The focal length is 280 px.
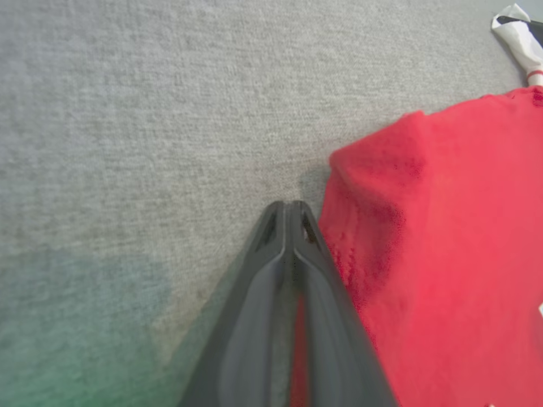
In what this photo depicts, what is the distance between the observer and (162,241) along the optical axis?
3.00 inches

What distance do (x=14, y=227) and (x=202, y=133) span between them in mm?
53

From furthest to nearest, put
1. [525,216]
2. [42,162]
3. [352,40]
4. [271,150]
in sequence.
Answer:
[525,216] → [352,40] → [271,150] → [42,162]

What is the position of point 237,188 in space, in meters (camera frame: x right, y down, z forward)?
(-0.011, -0.005, 0.088)

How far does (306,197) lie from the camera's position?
97 mm

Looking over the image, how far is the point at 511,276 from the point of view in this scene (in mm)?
130

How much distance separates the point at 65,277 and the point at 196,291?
0.102 ft

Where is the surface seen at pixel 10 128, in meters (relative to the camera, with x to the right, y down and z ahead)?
(-0.066, -0.019, 0.068)

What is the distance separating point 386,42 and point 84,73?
13.7cm

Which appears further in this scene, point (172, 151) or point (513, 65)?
point (513, 65)

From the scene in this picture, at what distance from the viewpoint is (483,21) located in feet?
0.666

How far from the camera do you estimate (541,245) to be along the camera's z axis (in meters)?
0.148

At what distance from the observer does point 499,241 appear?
133mm

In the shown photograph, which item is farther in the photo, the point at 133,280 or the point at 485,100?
the point at 485,100

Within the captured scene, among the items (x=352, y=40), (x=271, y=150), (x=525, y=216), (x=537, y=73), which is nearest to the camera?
(x=271, y=150)

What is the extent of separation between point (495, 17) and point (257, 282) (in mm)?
305

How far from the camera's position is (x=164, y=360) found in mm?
70

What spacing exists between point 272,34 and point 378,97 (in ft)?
0.180

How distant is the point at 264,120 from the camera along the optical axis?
0.097m

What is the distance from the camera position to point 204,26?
0.097m

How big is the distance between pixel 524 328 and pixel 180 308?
0.516 ft

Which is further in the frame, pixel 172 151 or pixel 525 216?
pixel 525 216

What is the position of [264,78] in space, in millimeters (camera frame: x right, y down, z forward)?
(-2, -47, 102)
